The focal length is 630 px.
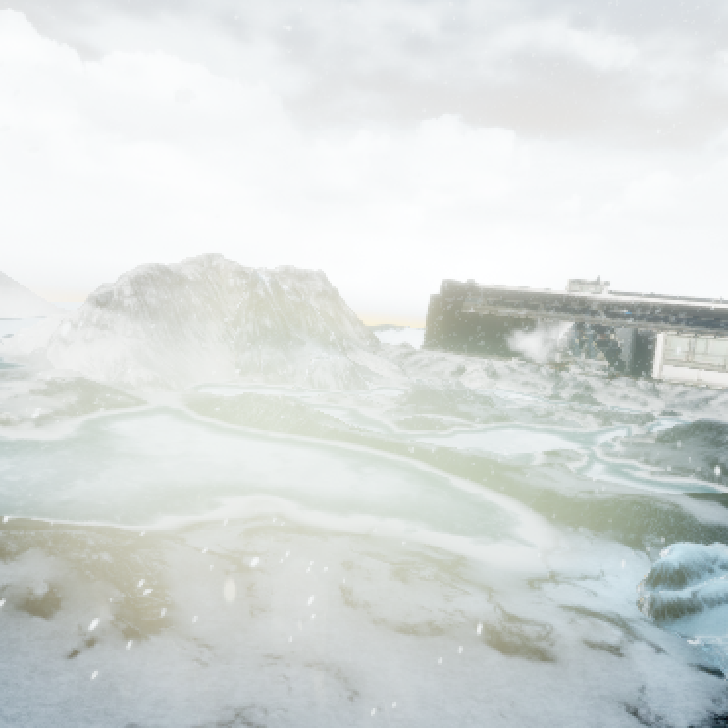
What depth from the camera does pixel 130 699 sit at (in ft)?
23.0

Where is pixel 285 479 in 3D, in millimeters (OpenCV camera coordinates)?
(-2185, 3102, 16901)

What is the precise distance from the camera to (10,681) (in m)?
6.88

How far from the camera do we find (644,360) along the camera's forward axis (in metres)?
37.6

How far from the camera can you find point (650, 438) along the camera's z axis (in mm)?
23904

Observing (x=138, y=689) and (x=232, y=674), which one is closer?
(x=138, y=689)

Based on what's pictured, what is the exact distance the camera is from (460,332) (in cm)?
4240

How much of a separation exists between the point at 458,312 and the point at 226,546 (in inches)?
1295

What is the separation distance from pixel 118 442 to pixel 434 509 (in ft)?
31.0

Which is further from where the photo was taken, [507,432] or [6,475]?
[507,432]

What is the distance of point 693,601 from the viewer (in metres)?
10.8

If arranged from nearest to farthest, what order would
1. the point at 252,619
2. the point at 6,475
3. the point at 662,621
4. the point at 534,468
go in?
the point at 252,619 → the point at 662,621 → the point at 6,475 → the point at 534,468

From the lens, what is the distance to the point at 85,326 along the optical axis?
27452mm

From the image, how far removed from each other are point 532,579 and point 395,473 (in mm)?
6933

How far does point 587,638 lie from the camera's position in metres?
9.46

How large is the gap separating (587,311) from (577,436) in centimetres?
2205

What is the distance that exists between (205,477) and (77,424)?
18.7ft

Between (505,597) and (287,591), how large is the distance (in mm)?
3533

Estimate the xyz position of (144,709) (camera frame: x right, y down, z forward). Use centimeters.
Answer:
(-245, 380, 689)

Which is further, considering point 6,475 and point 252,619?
point 6,475

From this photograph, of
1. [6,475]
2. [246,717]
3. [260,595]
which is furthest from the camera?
[6,475]

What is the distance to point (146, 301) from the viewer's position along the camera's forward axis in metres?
29.1

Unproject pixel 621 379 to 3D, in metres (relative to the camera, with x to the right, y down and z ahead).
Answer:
(13.66, 0.80, 35.26)
